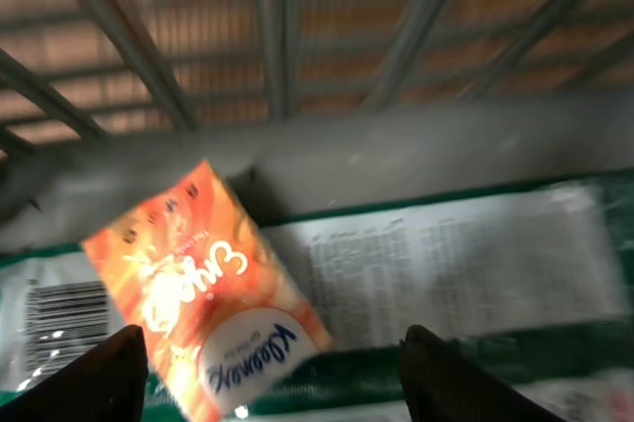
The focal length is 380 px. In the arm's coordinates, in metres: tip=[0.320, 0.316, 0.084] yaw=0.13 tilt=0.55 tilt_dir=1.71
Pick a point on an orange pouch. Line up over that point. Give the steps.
Orange pouch: pixel (200, 283)
Going straight down, the gripper lands at: (268, 327)
Gap right in the image ~ -0.023 m
Gap up in the image ~ 0.013 m
Image right, in the arm's axes = (cos(yaw), sin(yaw)) = (cos(0.13), sin(0.13)) = (0.992, 0.130)
Image up, in the arm's axes = (-sin(yaw), cos(yaw)) = (-0.130, 0.992)
Move = gap right * image right + gap up * image up = -0.023 * (0.992, 0.130) + 0.013 * (-0.130, 0.992) = (-0.025, 0.010) m
Target = tip + move = (0.320, 0.316) + (-0.025, 0.010) = (0.295, 0.326) m
Distance to move = sqrt((-0.025)**2 + 0.010**2) = 0.027 m
Already lined up (within 0.02 m)? 0.027 >= 0.02, so no
